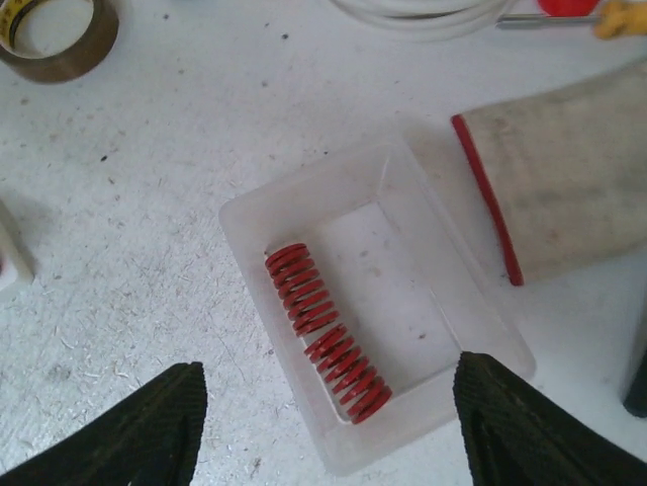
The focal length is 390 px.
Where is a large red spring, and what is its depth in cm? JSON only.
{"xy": [340, 361], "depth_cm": 22.7}
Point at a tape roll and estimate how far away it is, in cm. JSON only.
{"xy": [68, 65], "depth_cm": 30.6}
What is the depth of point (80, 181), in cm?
29.2
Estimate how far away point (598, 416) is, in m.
0.237
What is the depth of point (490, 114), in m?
0.286
